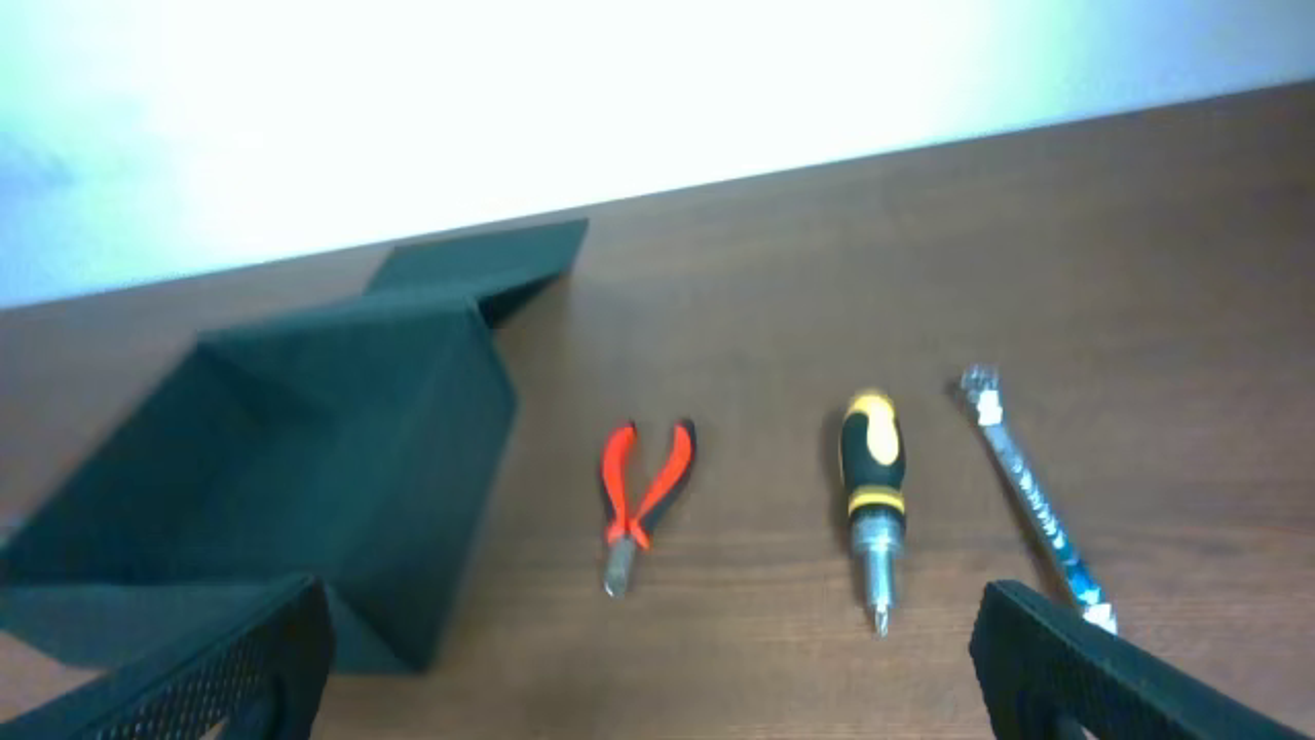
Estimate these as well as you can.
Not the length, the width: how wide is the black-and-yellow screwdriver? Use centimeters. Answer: 2.4
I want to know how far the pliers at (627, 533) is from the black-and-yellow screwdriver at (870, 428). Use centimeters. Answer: 12.9
